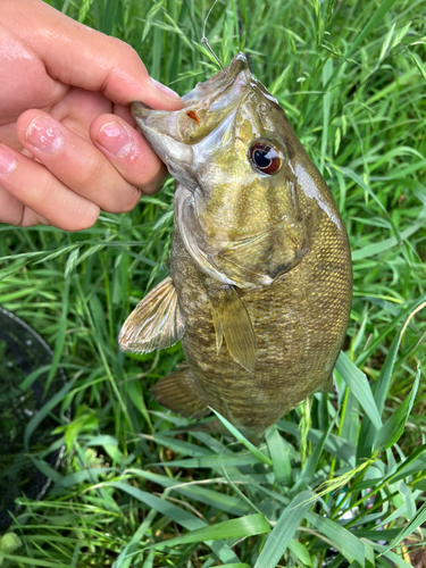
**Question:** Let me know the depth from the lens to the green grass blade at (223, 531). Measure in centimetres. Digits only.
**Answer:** 41.6

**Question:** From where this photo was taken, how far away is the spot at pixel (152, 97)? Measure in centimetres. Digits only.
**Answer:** 40.1

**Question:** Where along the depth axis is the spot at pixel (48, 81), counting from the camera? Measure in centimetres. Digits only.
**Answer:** 41.7

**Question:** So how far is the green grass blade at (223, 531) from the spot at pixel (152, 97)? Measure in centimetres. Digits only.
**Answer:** 29.5

